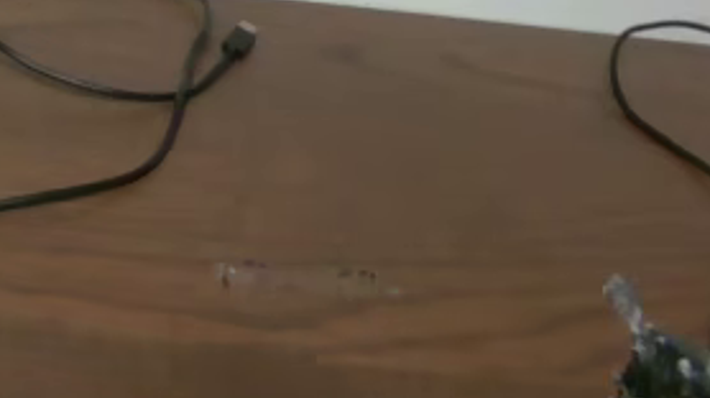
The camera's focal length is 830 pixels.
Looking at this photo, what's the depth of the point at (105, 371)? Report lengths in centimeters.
30.4 cm
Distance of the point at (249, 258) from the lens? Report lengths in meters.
0.372 m
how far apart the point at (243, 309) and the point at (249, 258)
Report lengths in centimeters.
3.2 cm
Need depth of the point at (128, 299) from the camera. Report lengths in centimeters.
33.5 cm
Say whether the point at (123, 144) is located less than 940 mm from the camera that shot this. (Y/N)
Y
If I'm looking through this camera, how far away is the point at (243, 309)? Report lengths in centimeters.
34.7 cm
